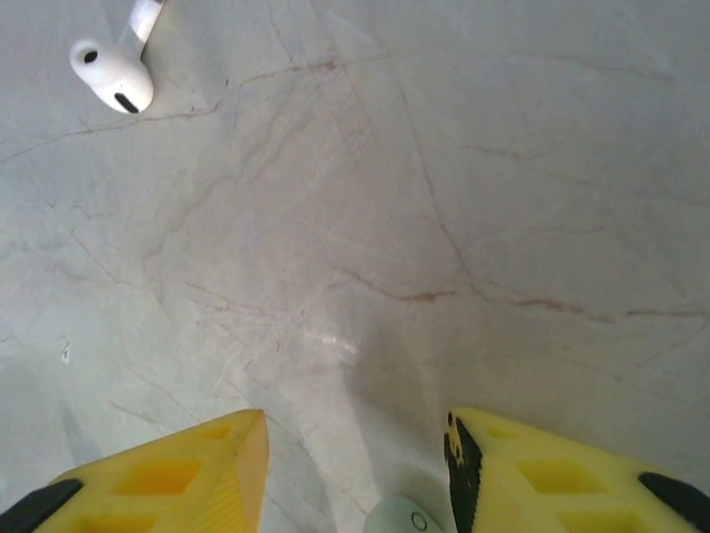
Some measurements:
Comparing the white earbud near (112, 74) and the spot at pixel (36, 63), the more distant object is the spot at pixel (36, 63).
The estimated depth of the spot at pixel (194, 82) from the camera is 4.6 in.
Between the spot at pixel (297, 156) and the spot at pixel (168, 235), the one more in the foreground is the spot at pixel (297, 156).
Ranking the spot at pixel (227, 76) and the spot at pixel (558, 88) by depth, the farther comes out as the spot at pixel (227, 76).
